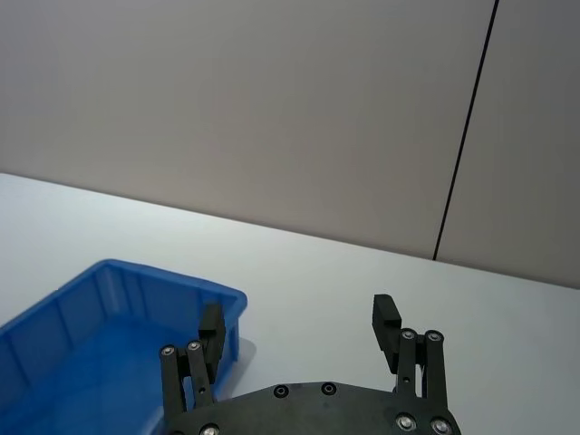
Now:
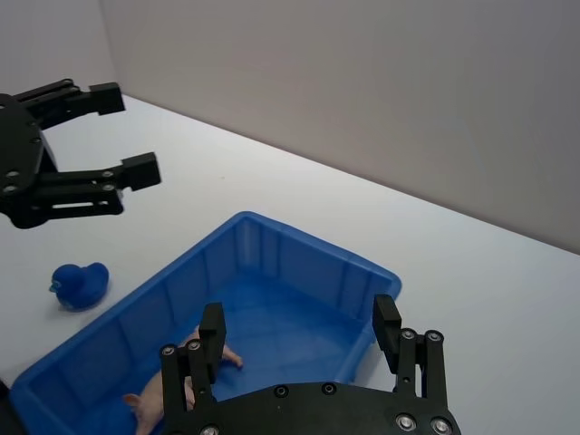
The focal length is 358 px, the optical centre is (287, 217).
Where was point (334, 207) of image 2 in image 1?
[211, 249]
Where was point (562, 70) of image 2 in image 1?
[363, 111]
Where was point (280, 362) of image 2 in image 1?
[143, 397]
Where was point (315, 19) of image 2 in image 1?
[172, 87]
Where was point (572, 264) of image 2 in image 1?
[412, 264]
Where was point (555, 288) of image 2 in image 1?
[398, 285]
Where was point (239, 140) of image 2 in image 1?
[122, 202]
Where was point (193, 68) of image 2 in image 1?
[68, 140]
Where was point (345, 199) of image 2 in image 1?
[221, 241]
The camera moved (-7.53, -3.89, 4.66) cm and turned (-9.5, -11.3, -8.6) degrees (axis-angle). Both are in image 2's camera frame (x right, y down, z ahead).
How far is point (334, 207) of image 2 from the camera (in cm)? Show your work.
Match in image 1: (211, 249)
Lens distortion: small
Without the rotation = (211, 249) rotated by (9.5, 11.3, 8.6) degrees = (283, 183)
Shift in x = 283 - 334 = -51 px
Pixels from centre = 283 - 287 = -4 px
Depth = (focal length * move right - pixels from centre * move ahead) / shift = (358 * (-7.53) - (-4) * 4.66) / (-51) = (-2695.74 - (-18.64)) / (-51) = -2677.1 / (-51) = 52.5 cm
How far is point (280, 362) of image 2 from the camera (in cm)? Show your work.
Match in image 1: (143, 397)
Lens distortion: small
Without the rotation = (143, 397) rotated by (9.5, 11.3, 8.6) degrees = (208, 304)
Shift in x = 208 - 280 = -72 px
Pixels from centre = 208 - 287 = -79 px
Depth = (focal length * move right - pixels from centre * move ahead) / shift = (358 * (-7.53) - (-79) * 4.66) / (-72) = (-2695.74 - (-368.14)) / (-72) = -2327.6 / (-72) = 32.3 cm
